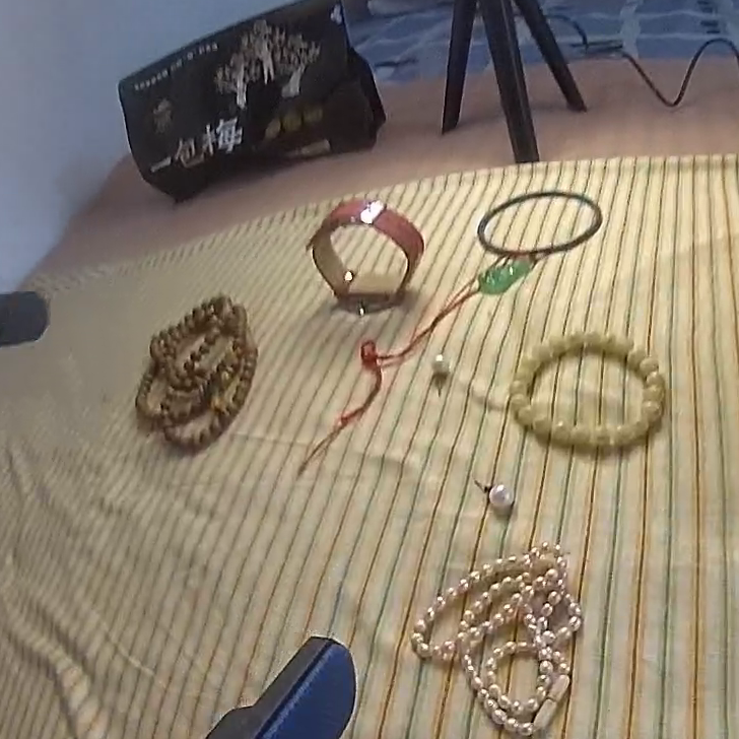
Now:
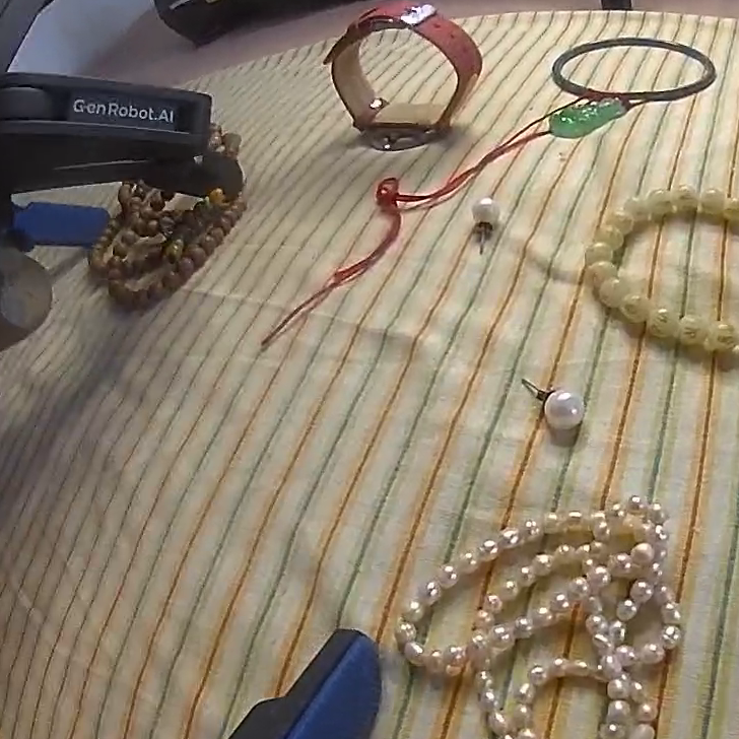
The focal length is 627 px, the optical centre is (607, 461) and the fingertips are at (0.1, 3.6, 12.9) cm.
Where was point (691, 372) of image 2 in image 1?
[582, 461]
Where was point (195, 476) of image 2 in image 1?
[265, 562]
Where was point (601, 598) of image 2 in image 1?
[531, 604]
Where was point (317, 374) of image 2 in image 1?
[340, 488]
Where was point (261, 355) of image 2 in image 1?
[299, 478]
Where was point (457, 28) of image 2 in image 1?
[402, 218]
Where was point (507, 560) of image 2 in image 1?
[474, 590]
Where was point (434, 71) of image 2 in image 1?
[389, 251]
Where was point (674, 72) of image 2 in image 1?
[570, 222]
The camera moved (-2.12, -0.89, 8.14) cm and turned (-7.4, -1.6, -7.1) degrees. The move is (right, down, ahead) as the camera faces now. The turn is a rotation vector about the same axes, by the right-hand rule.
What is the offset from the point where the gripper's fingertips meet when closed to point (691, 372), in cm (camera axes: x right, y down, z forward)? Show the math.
In image 1: (582, 461)
Lens distortion: small
Corrected for the turn = (582, 461) rotated by (7.4, 1.6, 7.1) degrees = (605, 378)
Disparity in x = 605 - 691 = -86 px
Pixels from centre = 605 - 607 = -2 px
Depth = (focal length · move right - pixels from centre · move ahead) / disparity = (627 · (-2.12) - (-2) · 8.14) / (-86) = (-1329.24 - (-16.28)) / (-86) = -1312.96 / (-86) = 15.3 cm
Right of the camera = (x - centre x) · depth / focal length = (691 - 607) · 15.3 / 627 = 2.0 cm
Down from the camera = (y - centre y) · depth / focal length = (372 - 461) · 15.3 / 627 = -2.2 cm
From the fingertips = (right, down, depth) - fingertips = (2.0, -2.2, 15.3) - (0.1, 3.6, 12.9) = (1.9, -5.8, 2.4) cm
Between the fingers? no
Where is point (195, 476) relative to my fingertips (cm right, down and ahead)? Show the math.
In image 1: (265, 562)
Lens distortion: too large to triangulate
Depth ≈ 13.4 cm
Right of the camera ≈ -10.5 cm
Down from the camera ≈ 0.4 cm
From the fingertips = (right, down, depth) - fingertips = (-10.5, 0.4, 13.4) - (0.1, 3.6, 12.9) = (-10.6, -3.2, 0.5) cm
Between the fingers? no
